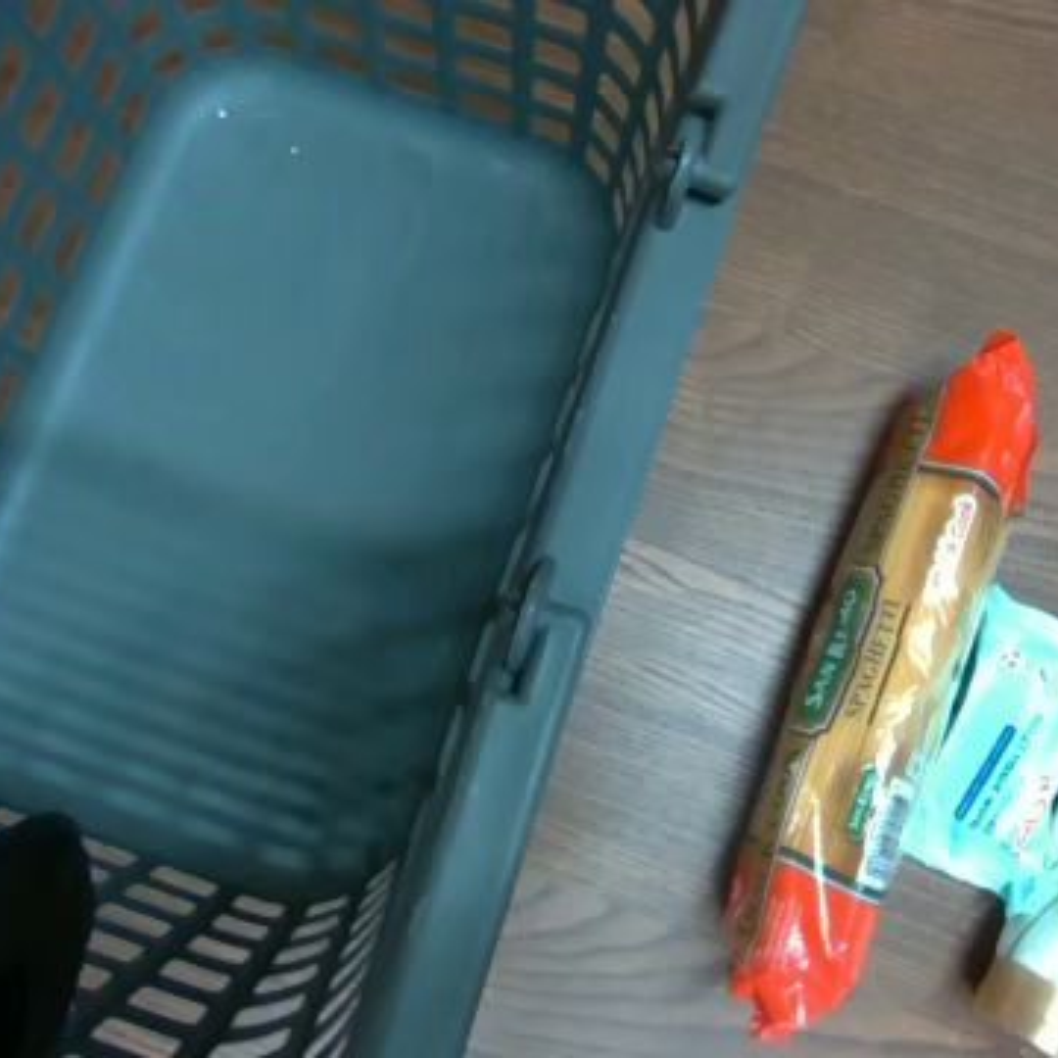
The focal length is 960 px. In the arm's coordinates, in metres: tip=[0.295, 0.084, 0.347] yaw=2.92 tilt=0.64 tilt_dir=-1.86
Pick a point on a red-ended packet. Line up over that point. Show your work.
Red-ended packet: at (903, 601)
Spot straight below the gripper: (547, 794)
Gap right in the image: about 0.157 m
Gap up in the image: about 0.061 m
Image right, in the arm's axes = (cos(yaw), sin(yaw)) = (cos(2.92), sin(2.92)) = (-0.976, 0.220)
Image up, in the arm's axes = (-sin(yaw), cos(yaw)) = (-0.220, -0.976)
Move = gap right * image right + gap up * image up = 0.157 * (-0.976, 0.220) + 0.061 * (-0.220, -0.976) = (-0.167, -0.025) m
New position = tip + move = (0.295, 0.084) + (-0.167, -0.025) = (0.128, 0.059) m
Length of the move = sqrt((-0.167)^2 + (-0.025)^2) = 0.169 m
Lined up before moving (within 0.02 m)? 0.169 >= 0.02, so no
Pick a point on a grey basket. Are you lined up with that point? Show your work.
Grey basket: at (171, 592)
Spot straight below the gripper: (547, 794)
Gap right in the image: about -0.161 m
Gap up in the image: about 0.063 m
Image right, in the arm's axes = (cos(yaw), sin(yaw)) = (cos(2.92), sin(2.92)) = (-0.976, 0.220)
Image up, in the arm's axes = (-sin(yaw), cos(yaw)) = (-0.220, -0.976)
Move = gap right * image right + gap up * image up = -0.161 * (-0.976, 0.220) + 0.063 * (-0.220, -0.976) = (0.143, -0.097) m
New position = tip + move = (0.295, 0.084) + (0.143, -0.097) = (0.438, -0.013) m
Length of the move = sqrt(0.143^2 + (-0.097)^2) = 0.173 m
Lined up (within 0.02 m)? 0.173 >= 0.02, so no
